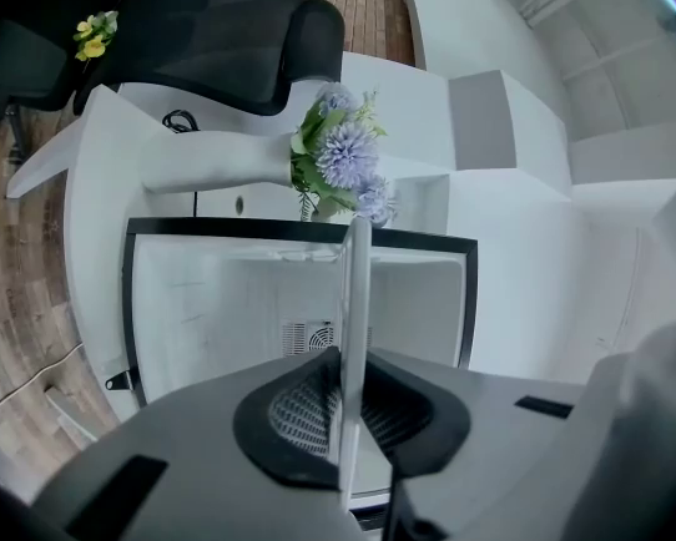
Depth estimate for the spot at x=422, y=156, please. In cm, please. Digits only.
48.6
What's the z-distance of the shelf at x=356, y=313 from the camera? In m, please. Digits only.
0.081
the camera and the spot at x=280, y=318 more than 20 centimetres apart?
Yep
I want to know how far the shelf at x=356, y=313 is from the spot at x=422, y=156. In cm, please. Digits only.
60.0
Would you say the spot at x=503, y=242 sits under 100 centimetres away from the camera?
Yep
